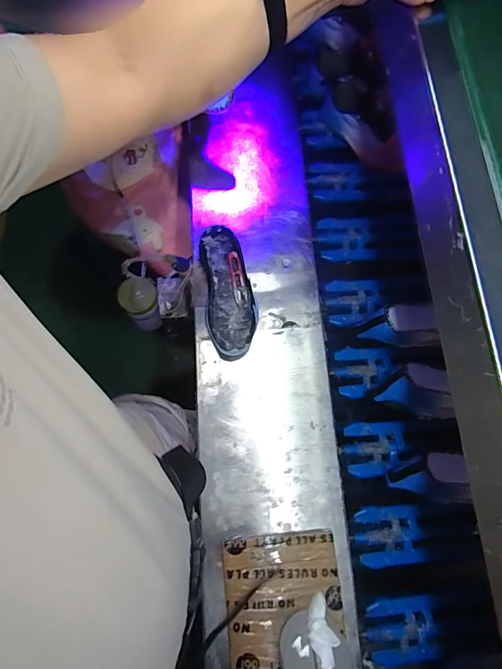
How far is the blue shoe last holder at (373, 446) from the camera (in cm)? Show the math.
Opposite edges: (340, 450), (405, 450)
True size: about 11.8 cm
Size in pixels = 405 - 340 = 65 px
Focal length: about 390 px
Depth = focal length * true size / size in pixels = 390 * 11.8 / 65 = 70.8 cm
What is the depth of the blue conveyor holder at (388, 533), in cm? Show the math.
Opposite edges: (351, 536), (424, 536)
True size: about 12.6 cm
Size in pixels = 424 - 351 = 73 px
Depth = focal length * true size / size in pixels = 390 * 12.6 / 73 = 67.3 cm
